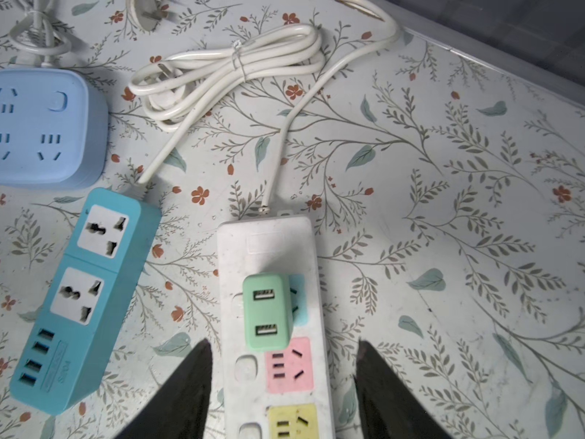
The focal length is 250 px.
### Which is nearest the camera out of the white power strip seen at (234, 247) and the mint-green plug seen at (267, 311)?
The mint-green plug.

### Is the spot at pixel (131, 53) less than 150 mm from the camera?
No.

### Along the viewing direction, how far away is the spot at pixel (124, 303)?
About 20.9 cm.

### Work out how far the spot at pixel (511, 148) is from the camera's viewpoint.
About 23.5 cm.

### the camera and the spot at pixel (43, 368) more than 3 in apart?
Yes.

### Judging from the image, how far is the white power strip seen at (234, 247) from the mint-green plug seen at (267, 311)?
About 6.6 cm.

